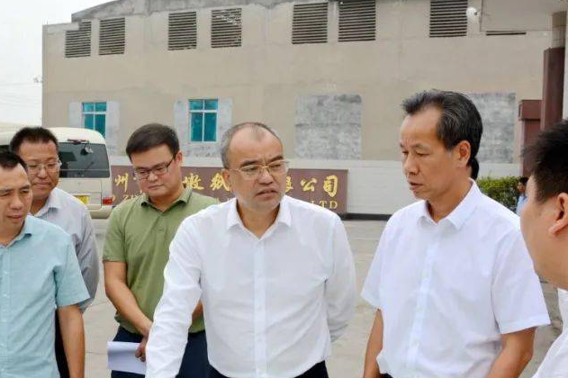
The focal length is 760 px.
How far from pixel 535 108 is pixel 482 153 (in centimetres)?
486

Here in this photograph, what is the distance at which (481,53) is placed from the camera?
18529 millimetres

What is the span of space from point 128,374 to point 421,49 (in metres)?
17.3

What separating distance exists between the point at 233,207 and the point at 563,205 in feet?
4.26

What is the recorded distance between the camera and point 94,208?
1282cm

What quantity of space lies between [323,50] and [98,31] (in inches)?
265

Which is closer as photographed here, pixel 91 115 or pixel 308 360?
pixel 308 360

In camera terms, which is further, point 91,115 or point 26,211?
point 91,115

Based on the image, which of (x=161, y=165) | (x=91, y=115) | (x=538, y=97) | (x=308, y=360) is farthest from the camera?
(x=91, y=115)

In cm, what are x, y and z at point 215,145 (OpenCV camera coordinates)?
(-185, -117, 2048)

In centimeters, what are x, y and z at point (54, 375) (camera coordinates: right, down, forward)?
(-72, 59, 232)

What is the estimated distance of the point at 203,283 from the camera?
2230mm

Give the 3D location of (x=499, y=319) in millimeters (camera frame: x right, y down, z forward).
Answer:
(546, 332, 1958)

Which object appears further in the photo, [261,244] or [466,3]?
[466,3]

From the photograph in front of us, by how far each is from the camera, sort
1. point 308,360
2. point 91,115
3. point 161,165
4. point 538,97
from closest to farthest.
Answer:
point 308,360, point 161,165, point 538,97, point 91,115

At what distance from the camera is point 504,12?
9.08 m

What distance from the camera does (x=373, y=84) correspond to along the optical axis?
19.6m

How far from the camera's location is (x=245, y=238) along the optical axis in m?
2.22

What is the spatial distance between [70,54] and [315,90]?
7.52 meters

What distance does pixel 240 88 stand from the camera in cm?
2050

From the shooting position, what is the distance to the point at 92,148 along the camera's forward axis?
13.3 meters

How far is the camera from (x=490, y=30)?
10.5m

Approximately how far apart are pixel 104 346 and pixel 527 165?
5192mm
